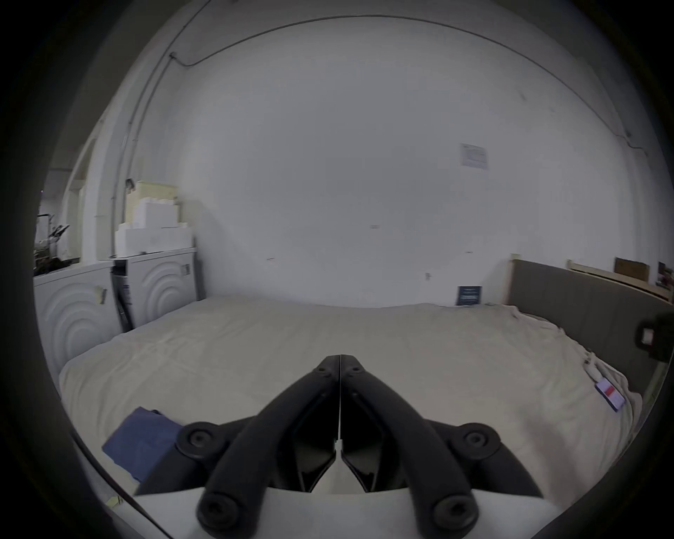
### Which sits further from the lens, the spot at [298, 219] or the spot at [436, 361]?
spot at [298, 219]

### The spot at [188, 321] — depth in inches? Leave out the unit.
30.3

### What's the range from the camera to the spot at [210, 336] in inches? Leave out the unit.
26.4

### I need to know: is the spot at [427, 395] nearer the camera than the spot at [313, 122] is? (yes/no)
Yes.

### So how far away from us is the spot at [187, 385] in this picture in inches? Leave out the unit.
15.2

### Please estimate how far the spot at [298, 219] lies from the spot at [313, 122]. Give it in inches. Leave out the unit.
25.8

